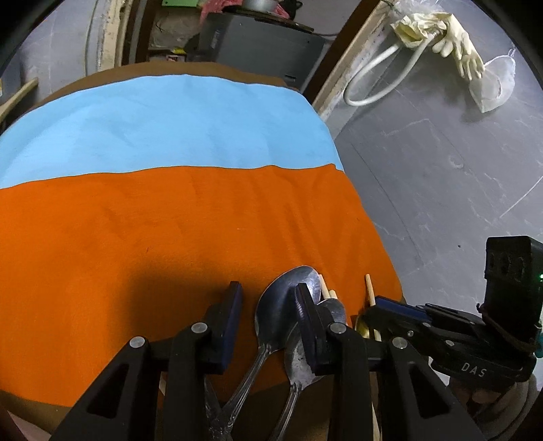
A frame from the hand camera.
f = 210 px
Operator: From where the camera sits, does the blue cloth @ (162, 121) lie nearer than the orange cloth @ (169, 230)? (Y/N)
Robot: N
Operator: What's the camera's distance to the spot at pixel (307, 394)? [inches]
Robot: around 3.8 in
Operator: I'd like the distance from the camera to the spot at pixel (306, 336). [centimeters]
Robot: around 8.5 cm
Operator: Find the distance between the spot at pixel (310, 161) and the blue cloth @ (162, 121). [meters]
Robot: around 0.146 m
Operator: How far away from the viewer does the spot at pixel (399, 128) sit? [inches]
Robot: around 20.0 in
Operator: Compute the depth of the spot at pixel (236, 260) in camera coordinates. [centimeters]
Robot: around 12.5 cm
